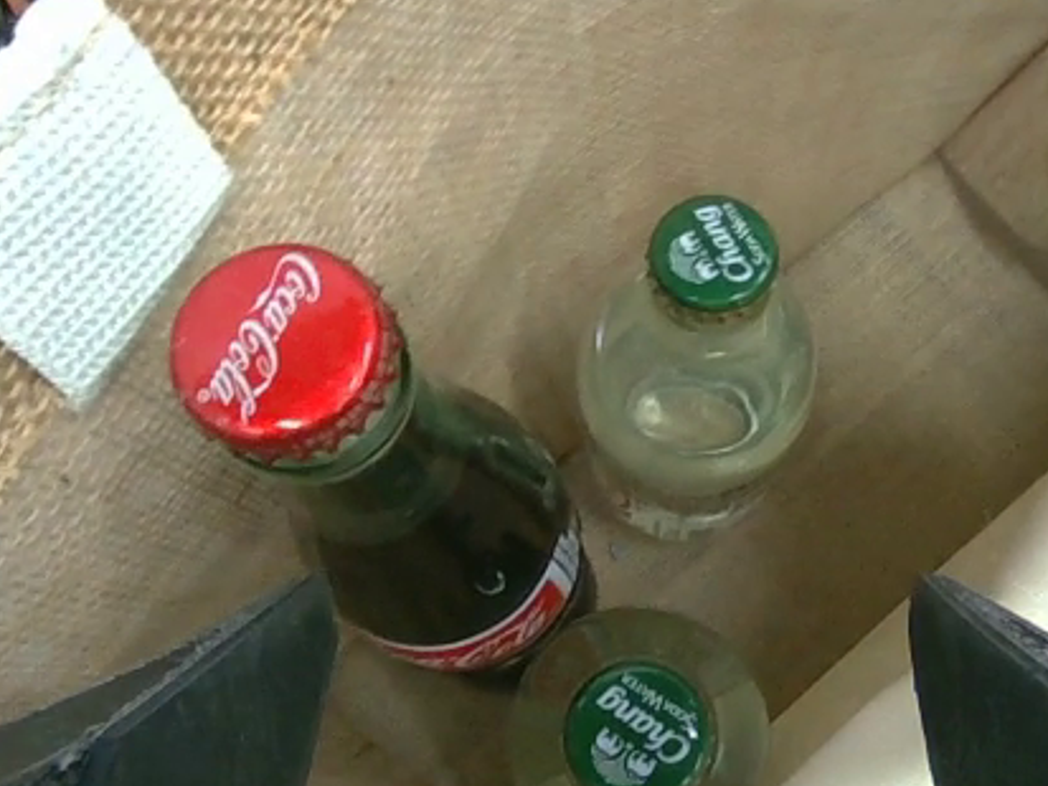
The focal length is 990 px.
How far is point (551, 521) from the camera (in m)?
0.204
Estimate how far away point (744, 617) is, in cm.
35.0
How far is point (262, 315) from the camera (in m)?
0.109
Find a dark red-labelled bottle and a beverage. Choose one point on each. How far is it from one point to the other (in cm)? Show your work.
Dark red-labelled bottle: pixel (432, 508), depth ≈ 16.0 cm
Beverage: pixel (699, 353), depth ≈ 22.0 cm
Offset across the image ≈ 5.7 cm
Depth offset = 22.0 − 16.0 = 6.0 cm
Total distance = √(offset across the image² + depth offset²) = √(5.7² + 6.0²) = 8.3 cm
